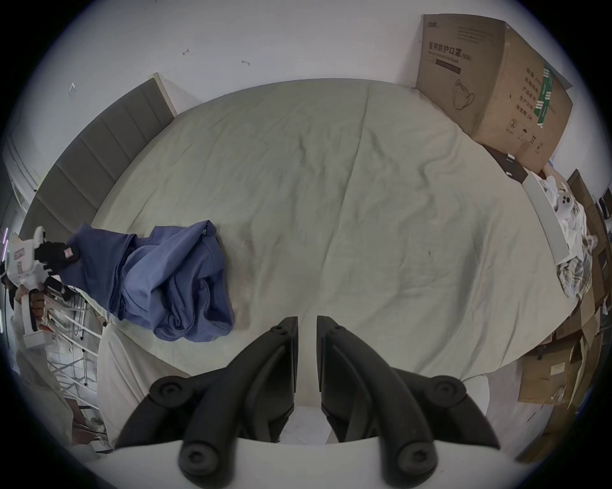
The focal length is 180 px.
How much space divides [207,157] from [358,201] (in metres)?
0.378

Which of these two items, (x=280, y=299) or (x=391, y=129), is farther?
(x=391, y=129)

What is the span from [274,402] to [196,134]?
717 millimetres

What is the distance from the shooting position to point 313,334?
185mm

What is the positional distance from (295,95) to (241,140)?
36.1 centimetres

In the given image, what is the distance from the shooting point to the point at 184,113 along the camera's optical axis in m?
0.759

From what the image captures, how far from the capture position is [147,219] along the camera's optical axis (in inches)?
11.97

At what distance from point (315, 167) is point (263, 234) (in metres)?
0.154

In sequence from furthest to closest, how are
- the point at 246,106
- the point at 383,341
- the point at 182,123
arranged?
the point at 182,123
the point at 246,106
the point at 383,341

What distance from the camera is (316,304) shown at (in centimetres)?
20.0

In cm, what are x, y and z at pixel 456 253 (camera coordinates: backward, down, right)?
(-20.2, 1.3, 21.8)

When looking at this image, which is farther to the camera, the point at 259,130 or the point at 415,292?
the point at 259,130

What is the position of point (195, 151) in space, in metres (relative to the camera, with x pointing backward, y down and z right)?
(-0.406, -0.264, -0.313)

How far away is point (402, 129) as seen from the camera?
0.356m

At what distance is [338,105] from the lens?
0.442m

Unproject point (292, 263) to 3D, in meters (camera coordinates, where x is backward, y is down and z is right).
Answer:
(-0.226, 0.023, -0.017)

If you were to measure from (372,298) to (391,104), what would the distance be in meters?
0.627

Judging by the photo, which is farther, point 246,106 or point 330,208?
point 246,106

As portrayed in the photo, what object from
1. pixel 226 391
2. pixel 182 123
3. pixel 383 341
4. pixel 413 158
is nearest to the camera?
pixel 226 391

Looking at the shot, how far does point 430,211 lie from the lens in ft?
0.780

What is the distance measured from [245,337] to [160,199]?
1.228 ft

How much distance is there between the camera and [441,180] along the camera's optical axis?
0.267 m

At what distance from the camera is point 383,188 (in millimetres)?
266
